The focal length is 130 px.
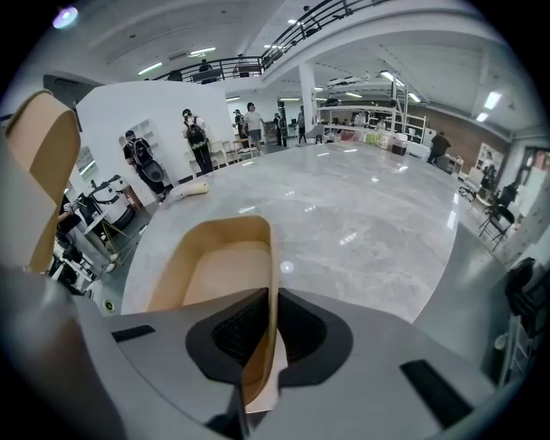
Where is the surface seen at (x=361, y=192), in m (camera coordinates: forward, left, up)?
(0.243, -0.180, 0.058)

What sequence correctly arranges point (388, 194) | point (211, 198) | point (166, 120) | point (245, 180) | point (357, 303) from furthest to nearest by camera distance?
point (166, 120), point (245, 180), point (211, 198), point (388, 194), point (357, 303)

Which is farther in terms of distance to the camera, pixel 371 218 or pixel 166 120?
pixel 166 120

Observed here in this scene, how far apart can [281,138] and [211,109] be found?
9.737 feet

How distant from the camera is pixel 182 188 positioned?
33.4cm

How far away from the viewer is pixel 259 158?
54.9 centimetres

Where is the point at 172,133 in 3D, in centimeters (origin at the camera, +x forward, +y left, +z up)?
(227.8, 241.5, 209.0)

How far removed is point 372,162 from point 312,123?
3.319 m

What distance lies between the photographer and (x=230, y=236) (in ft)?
0.486

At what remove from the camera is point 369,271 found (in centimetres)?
12.1

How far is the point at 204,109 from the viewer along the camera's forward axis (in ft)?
7.682

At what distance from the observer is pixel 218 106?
2.460 metres

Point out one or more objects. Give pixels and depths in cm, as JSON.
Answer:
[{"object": "smaller tan container", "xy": [218, 277], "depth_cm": 12.9}]

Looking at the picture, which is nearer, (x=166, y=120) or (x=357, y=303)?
(x=357, y=303)

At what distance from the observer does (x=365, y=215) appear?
0.189 meters

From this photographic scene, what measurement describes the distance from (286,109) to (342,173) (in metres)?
6.463

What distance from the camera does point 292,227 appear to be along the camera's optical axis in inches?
7.54

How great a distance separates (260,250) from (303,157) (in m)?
0.449
